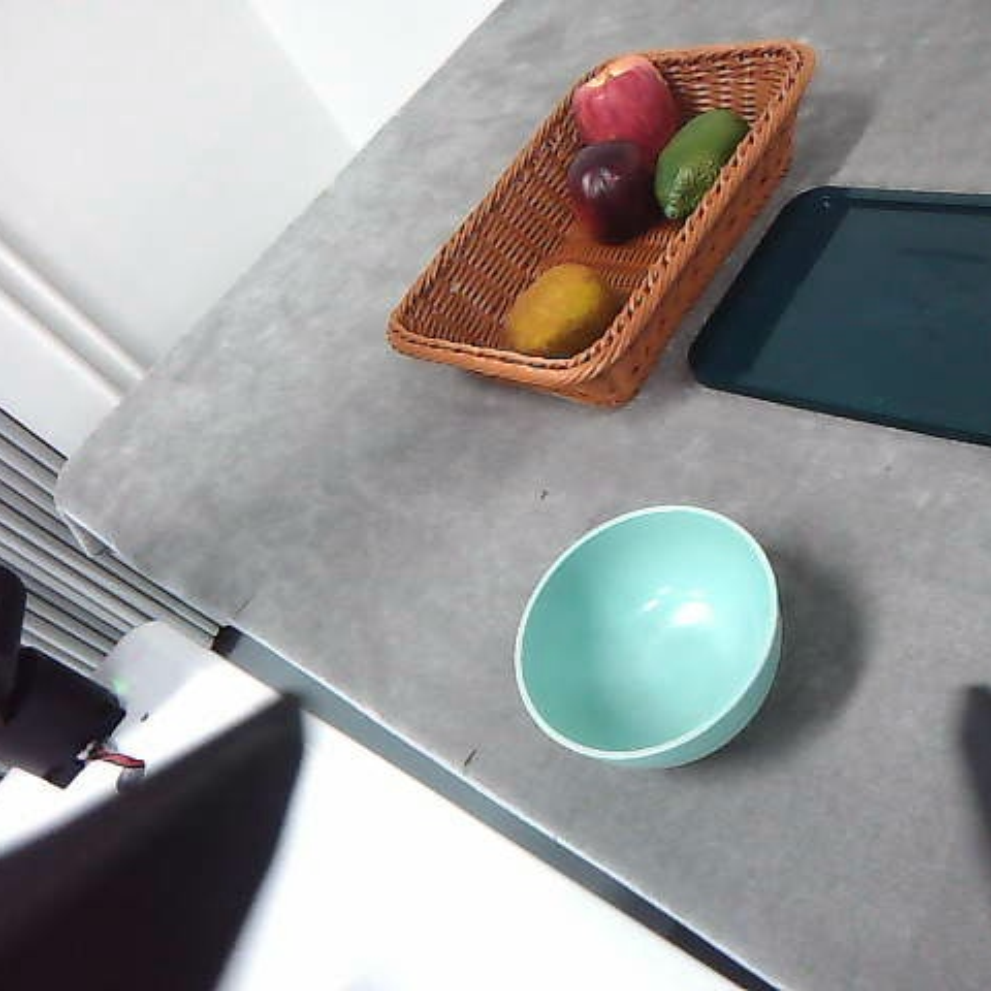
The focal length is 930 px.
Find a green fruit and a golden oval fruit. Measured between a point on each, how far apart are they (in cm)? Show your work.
Green fruit: pixel (698, 162), depth ≈ 57.8 cm
Golden oval fruit: pixel (564, 310), depth ≈ 55.5 cm
Gap across the image ≈ 12.6 cm
Depth gap = 57.8 − 55.5 = 2.3 cm
Distance = √(gap across the image² + depth gap²) = √(12.6² + 2.3²) = 12.8 cm
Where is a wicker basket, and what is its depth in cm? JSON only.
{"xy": [636, 331], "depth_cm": 51.0}
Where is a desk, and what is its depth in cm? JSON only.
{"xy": [370, 453], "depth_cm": 63.4}
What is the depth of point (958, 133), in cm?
58.1
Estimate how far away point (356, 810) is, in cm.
46.8
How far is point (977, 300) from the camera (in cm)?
49.3
